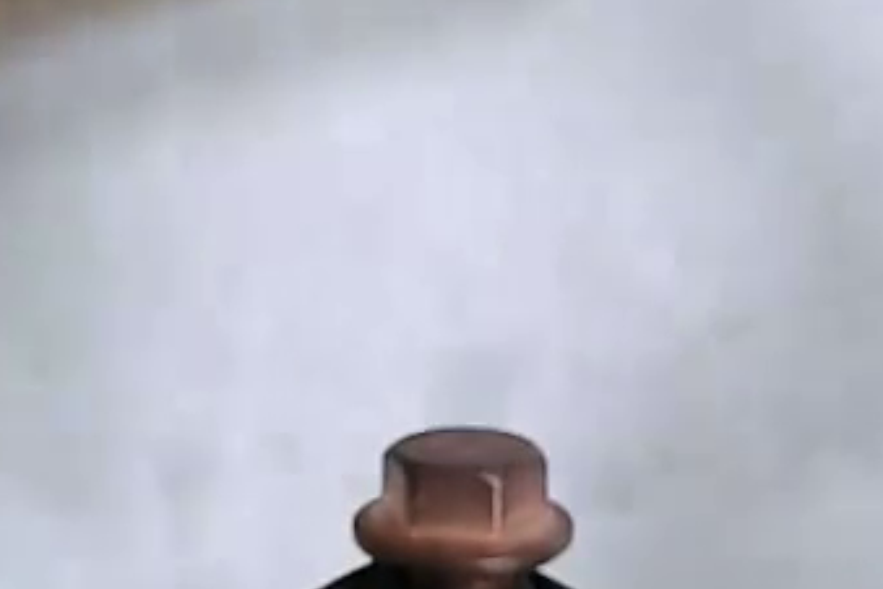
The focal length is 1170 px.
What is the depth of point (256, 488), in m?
0.232
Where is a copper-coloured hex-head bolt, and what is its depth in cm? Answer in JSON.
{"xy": [464, 504], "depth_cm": 12.7}
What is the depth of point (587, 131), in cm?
22.1
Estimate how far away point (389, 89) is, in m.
0.219
